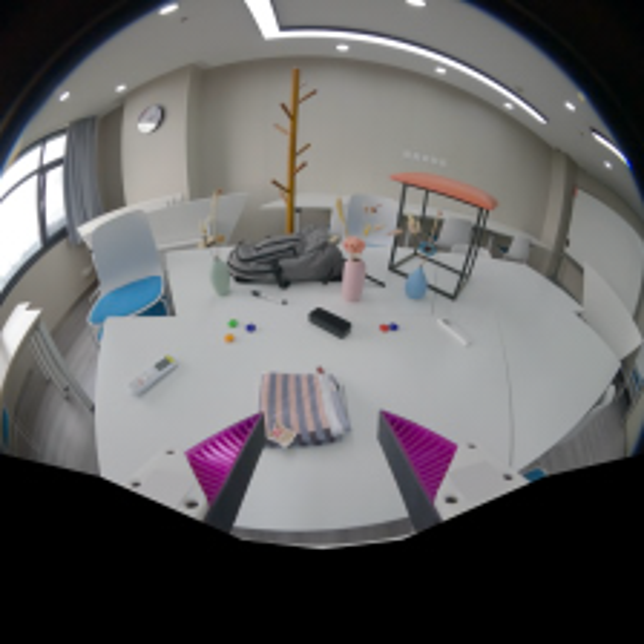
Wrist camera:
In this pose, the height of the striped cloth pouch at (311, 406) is 44 mm.
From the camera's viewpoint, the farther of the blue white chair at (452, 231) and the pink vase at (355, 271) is the blue white chair.
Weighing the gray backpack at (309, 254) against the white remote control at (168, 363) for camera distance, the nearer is the white remote control.
